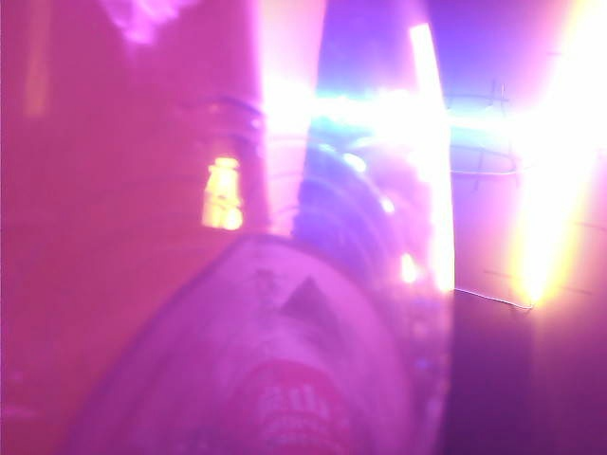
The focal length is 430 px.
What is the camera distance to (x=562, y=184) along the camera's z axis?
1.47 metres

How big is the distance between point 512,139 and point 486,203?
0.23 m

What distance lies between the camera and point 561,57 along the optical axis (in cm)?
143.9

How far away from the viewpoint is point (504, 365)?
1.57 meters

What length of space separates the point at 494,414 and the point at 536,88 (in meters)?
1.17

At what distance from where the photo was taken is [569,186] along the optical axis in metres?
1.46

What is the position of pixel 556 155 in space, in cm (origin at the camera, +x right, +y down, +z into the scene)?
(83.6, -23.7, 146.6)

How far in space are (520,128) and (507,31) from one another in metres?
0.33

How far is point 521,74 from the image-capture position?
1.48 m

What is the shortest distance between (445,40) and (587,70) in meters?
0.47

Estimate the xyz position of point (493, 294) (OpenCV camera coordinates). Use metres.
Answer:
(0.667, 0.247, 1.564)

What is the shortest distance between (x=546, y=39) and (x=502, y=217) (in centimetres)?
61.4

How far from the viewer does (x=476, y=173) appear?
1.56 metres

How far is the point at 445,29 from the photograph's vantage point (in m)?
1.56

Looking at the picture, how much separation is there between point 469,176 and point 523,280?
0.41m

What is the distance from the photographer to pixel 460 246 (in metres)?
1.60

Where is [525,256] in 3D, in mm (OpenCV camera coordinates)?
(761, 106, 1521)

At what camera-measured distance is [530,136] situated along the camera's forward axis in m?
1.49
